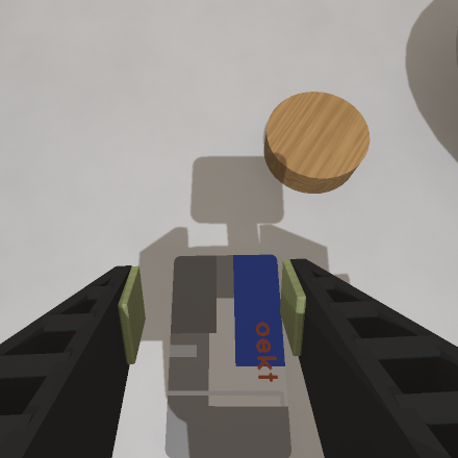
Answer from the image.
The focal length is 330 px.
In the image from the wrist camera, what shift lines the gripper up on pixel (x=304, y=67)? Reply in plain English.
Just 0.065 m right and 0.055 m up.
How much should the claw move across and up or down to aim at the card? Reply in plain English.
Correction is 0.007 m right and 0.074 m down.
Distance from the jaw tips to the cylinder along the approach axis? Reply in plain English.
That'd be 0.098 m.
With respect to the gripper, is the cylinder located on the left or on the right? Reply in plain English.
Right, no doubt.
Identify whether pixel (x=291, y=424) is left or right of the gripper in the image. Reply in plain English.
Hmm, right.
